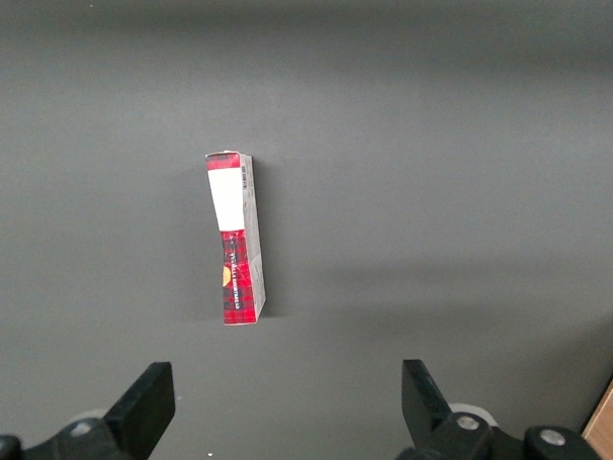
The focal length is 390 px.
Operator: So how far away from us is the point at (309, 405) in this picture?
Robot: 58.9 centimetres
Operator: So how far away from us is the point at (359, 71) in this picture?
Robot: 50.9 centimetres
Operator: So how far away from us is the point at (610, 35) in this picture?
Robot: 49.7 centimetres
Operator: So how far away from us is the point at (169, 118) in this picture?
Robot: 52.2 centimetres
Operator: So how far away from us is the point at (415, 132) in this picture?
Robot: 52.0 centimetres
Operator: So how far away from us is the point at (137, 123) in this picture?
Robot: 52.4 centimetres
